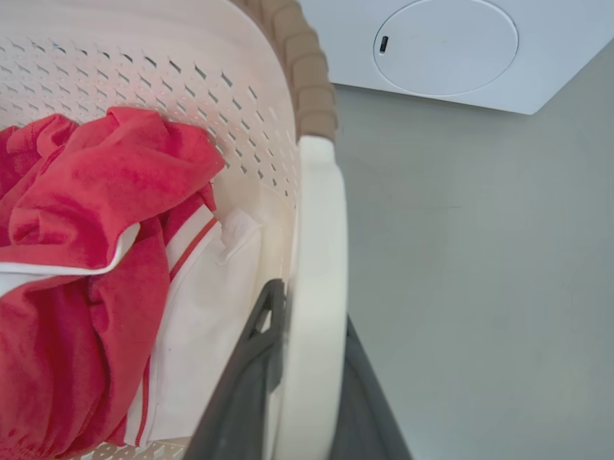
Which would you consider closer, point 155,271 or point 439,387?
point 155,271

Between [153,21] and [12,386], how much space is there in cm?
15.0

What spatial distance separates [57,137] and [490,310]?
26.7cm

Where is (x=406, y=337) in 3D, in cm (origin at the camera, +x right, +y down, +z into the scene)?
(5.8, 6.3, 20.1)

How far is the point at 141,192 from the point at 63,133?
3.71 inches

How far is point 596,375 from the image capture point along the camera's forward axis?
18.6cm

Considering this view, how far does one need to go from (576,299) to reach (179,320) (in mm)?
215

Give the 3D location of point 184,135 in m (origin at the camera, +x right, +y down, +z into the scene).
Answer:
(-0.058, -0.045, 0.159)

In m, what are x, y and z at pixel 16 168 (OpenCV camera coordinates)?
(-0.190, -0.040, 0.209)

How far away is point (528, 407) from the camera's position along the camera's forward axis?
0.188m

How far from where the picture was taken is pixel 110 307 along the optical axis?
0.478ft

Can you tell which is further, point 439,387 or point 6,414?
point 439,387

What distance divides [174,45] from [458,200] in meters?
0.170

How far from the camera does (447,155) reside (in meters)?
0.209

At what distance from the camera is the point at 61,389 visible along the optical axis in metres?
0.141

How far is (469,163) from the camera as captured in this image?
0.679ft

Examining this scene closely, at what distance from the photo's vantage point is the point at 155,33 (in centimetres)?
11.5

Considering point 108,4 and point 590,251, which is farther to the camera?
point 590,251

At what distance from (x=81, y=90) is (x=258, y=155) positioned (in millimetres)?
98

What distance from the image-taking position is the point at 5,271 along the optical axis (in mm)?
125

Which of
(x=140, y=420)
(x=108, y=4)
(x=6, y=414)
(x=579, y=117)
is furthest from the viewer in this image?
(x=579, y=117)

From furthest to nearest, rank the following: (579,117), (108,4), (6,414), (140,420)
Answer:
1. (579,117)
2. (140,420)
3. (6,414)
4. (108,4)

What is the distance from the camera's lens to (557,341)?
190mm
